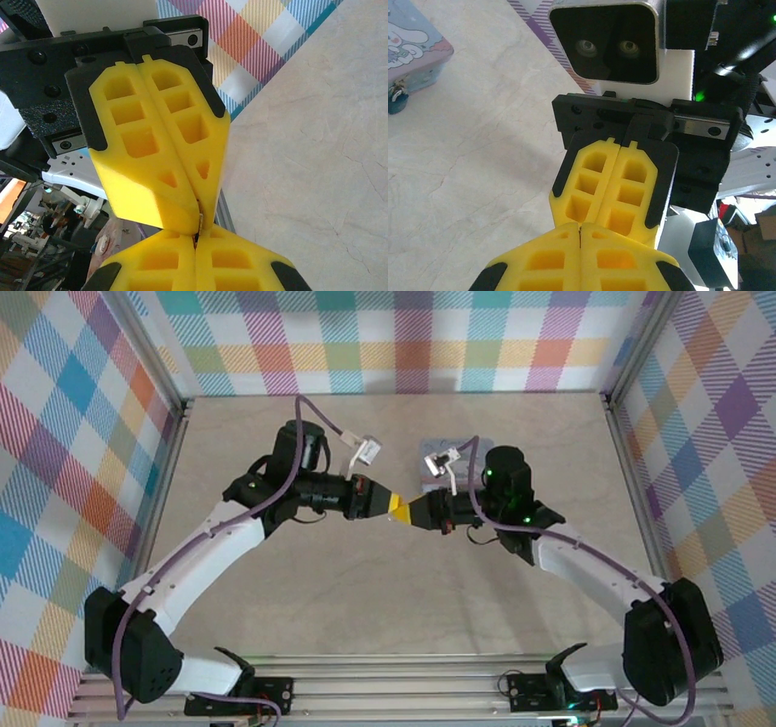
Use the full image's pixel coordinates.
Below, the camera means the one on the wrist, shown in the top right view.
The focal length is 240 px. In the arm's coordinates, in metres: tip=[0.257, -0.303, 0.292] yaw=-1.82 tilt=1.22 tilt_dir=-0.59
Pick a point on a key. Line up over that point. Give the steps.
Key: pixel (579, 232)
Going straight down, the gripper lands at: (411, 290)
Offset right in the image ≈ -0.008 m, after correcting for the viewing angle (in raw pixels, the point is right of the landing spot)
Offset up in the image ≈ -0.003 m
Image right, in the arm's axes = (cos(yaw), sin(yaw)) = (cos(-1.82), sin(-1.82)) = (-0.247, -0.969)
Image up, in the arm's axes = (-sin(yaw), cos(yaw)) = (0.969, -0.247)
Move = offset right × image right + offset up × image up = -0.008 × (-0.247, -0.969) + (-0.003) × (0.969, -0.247) = (-0.001, 0.008) m
Target = tip + move = (0.257, -0.303) + (-0.001, 0.008) = (0.256, -0.295) m
Distance to move = √((-0.001)² + 0.008²) = 0.008 m
Already lined up (within 0.02 m)? 0.008 < 0.02, so yes
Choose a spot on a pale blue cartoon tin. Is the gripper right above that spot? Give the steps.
Pale blue cartoon tin: pixel (412, 45)
Going straight down, the gripper lands at: (411, 290)
Offset right in the image ≈ -0.108 m
Offset up in the image ≈ 0.248 m
Image right, in the arm's axes = (cos(yaw), sin(yaw)) = (cos(-1.82), sin(-1.82)) = (-0.247, -0.969)
Image up, in the arm's axes = (-sin(yaw), cos(yaw)) = (0.969, -0.247)
Move = offset right × image right + offset up × image up = -0.108 × (-0.247, -0.969) + 0.248 × (0.969, -0.247) = (0.267, 0.043) m
Target = tip + move = (0.257, -0.303) + (0.267, 0.043) = (0.524, -0.260) m
Distance to move = √(0.267² + 0.043²) = 0.270 m
Lined up (within 0.02 m)? 0.270 ≥ 0.02, so no
